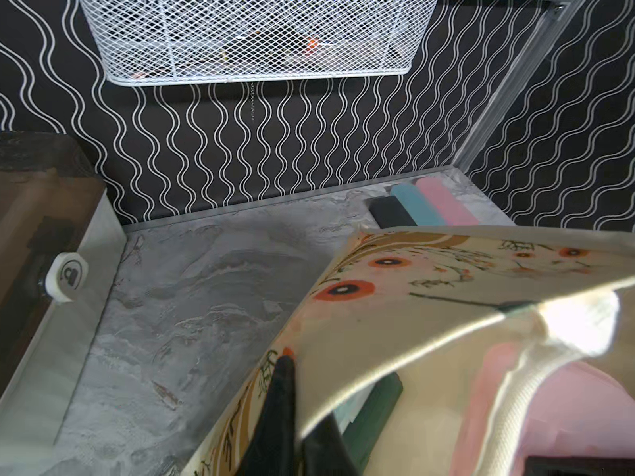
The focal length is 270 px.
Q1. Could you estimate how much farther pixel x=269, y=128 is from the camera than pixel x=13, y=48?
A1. Pixel x=269, y=128 sits deeper in the scene than pixel x=13, y=48, by 21.6 cm.

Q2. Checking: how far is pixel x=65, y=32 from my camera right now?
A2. In this image, the depth of pixel x=65, y=32 is roughly 30.0 cm.

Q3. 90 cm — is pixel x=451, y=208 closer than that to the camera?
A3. Yes

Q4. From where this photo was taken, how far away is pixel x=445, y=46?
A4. The photo places pixel x=445, y=46 at a depth of 54.2 cm.

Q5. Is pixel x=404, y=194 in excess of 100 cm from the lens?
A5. No

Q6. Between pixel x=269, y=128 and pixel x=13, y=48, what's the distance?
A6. The actual distance between pixel x=269, y=128 and pixel x=13, y=48 is close to 35.4 cm.

